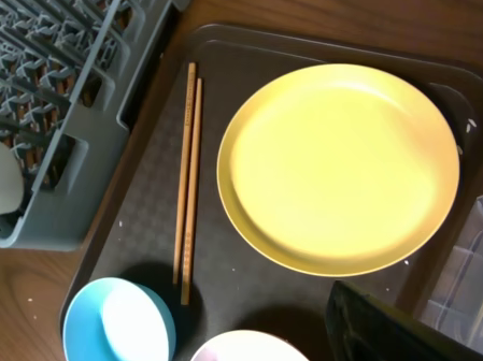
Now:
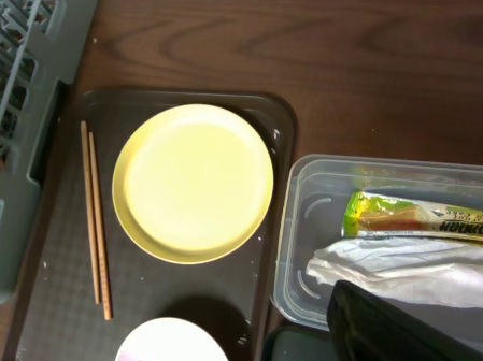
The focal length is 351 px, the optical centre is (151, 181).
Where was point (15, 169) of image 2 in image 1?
[106, 108]
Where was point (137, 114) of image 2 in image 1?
[264, 64]
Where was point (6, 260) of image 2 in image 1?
[80, 210]
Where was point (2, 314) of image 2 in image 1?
[68, 264]
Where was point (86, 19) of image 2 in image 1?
out of view
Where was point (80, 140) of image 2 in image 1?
[185, 86]
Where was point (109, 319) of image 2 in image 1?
[185, 305]
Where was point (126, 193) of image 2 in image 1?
[233, 165]
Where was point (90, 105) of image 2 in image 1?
[205, 44]
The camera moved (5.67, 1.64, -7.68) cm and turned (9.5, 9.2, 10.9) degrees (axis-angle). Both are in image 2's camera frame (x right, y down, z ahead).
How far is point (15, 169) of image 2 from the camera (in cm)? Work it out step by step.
In image 1: (106, 108)
Lens distortion: small
Without the rotation = (106, 108) rotated by (-9.5, -9.2, -10.9) degrees = (41, 181)
Disparity in x = 41 - 15 = 26 px
Pixels from centre = 41 - 151 = -110 px
Depth = (focal length * move right - pixels from centre * move ahead) / disparity = (351 * 5.67 - (-110) * (-7.68)) / 26 = (1990.17 - 844.8) / 26 = 1145.37 / 26 = 44.1 cm
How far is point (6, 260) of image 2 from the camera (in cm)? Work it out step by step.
In image 1: (80, 210)
Lens distortion: small
Without the rotation = (80, 210) rotated by (-9.5, -9.2, -10.9) degrees = (29, 292)
Disparity in y = 292 - 260 = 32 px
Pixels from centre = 292 - 181 = 111 px
Depth = (focal length * move down - pixels from centre * move ahead) / disparity = (351 * 1.64 - 111 * (-7.68)) / 32 = (575.64 - (-852.48)) / 32 = 1428.12 / 32 = 44.6 cm
